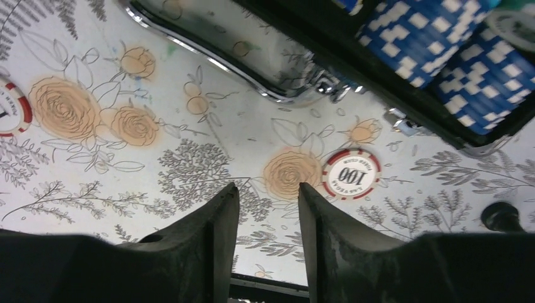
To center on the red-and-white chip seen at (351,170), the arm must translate right.
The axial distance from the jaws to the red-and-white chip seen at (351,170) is 1.2 inches.
